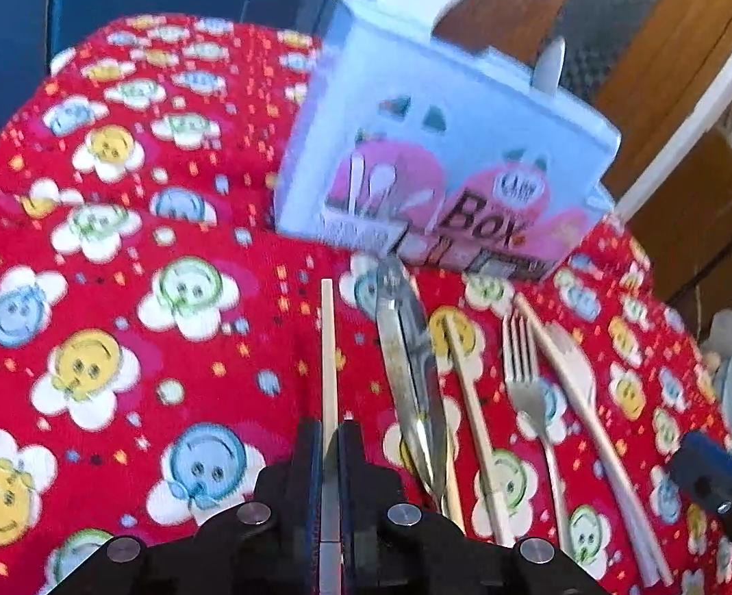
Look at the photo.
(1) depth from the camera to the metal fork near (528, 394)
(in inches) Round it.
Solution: About 8 in.
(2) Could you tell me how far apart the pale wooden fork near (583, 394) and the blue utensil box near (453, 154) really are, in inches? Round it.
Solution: About 6 in.
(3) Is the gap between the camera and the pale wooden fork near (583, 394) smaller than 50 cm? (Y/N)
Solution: Y.
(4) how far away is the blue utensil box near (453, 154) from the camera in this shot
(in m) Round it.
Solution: About 0.18 m.
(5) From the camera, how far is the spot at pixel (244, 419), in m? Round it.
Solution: About 0.14 m.
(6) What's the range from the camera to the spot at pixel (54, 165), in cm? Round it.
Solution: About 18 cm.
